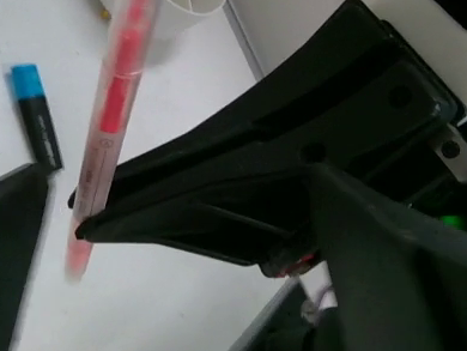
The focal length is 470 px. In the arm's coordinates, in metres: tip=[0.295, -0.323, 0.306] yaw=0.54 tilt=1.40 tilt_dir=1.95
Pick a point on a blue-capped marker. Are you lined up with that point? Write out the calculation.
Blue-capped marker: pixel (28, 84)
Going straight down, the gripper lands at: (156, 181)
Offset right in the picture ≈ 0.048 m (as if seen from straight overhead; perspective puts the point's pixel left of the landing spot)
Offset up in the picture ≈ 0.171 m
Picture right, in the arm's axes = (cos(yaw), sin(yaw)) = (cos(0.54), sin(0.54)) = (0.858, 0.514)
Picture up, in the arm's axes = (-sin(yaw), cos(yaw)) = (-0.514, 0.858)
Move = offset right * picture right + offset up * picture up = 0.048 * (0.858, 0.514) + 0.171 * (-0.514, 0.858) = (-0.047, 0.171) m
New position = tip + move = (0.295, -0.323) + (-0.047, 0.171) = (0.248, -0.152) m
Distance to move = sqrt((-0.047)^2 + 0.171^2) = 0.177 m
Lined up (within 0.02 m)? 0.177 >= 0.02, so no
